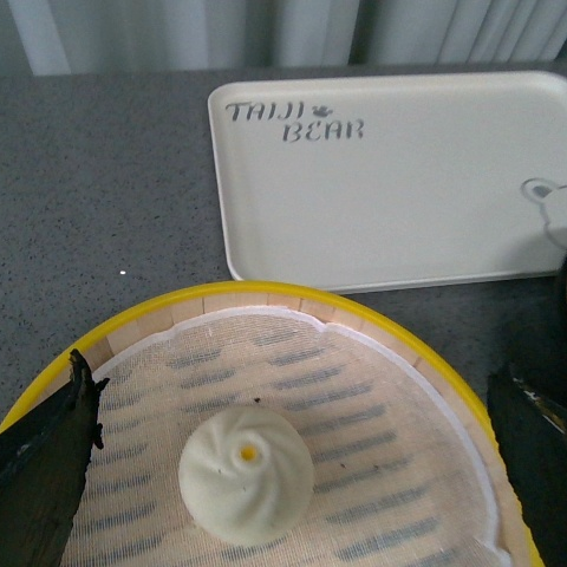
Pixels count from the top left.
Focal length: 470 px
**Question:** Where does the tray at (x=365, y=183) sit, left or right, with respect to the gripper?
**Answer:** right

**Question:** Would a 50cm advance of the TCP along its approach vector fall short of the tray at (x=365, y=183)?
**Answer:** no

